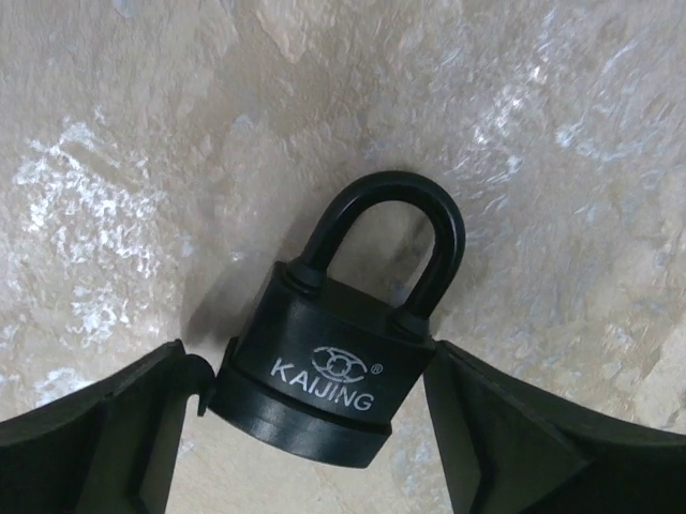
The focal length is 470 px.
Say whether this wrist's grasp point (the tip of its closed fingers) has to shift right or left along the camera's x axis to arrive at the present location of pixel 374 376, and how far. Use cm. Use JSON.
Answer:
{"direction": "right", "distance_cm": 2.0}

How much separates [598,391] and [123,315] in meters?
0.172

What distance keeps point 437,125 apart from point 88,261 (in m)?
0.112

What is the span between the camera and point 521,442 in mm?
82

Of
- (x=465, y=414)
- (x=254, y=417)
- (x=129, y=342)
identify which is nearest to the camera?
(x=465, y=414)

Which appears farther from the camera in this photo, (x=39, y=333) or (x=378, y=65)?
(x=39, y=333)

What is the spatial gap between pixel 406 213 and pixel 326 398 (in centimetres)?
5.9

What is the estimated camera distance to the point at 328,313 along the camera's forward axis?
0.408ft

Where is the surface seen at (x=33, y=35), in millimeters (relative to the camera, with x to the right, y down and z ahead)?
(-78, -56, 113)

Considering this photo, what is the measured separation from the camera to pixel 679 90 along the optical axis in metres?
0.132

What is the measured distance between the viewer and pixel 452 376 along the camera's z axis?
0.121m

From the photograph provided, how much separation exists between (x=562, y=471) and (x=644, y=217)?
10.9 cm

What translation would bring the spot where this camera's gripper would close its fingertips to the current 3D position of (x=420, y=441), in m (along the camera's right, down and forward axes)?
(0.041, 0.044, 0.034)

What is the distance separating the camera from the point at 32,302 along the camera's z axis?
0.143 metres

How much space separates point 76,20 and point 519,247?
0.139 meters

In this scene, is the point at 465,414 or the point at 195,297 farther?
the point at 195,297

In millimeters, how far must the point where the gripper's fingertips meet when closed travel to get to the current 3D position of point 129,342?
62

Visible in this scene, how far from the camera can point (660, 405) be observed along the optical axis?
18.2 cm

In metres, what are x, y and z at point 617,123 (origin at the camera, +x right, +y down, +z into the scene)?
(0.077, -0.037, 0.135)

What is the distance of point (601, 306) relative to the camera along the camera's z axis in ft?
0.527

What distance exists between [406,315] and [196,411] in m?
0.089

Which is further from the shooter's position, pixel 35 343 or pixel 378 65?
pixel 35 343

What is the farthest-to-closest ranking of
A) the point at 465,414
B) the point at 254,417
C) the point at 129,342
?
the point at 129,342 → the point at 254,417 → the point at 465,414

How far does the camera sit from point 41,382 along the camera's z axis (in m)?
0.157

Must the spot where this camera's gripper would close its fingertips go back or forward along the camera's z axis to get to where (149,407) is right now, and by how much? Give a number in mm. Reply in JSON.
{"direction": "back", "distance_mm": 43}

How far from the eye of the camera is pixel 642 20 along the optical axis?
0.406 feet

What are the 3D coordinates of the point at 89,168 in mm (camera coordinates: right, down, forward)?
(-72, -25, 128)
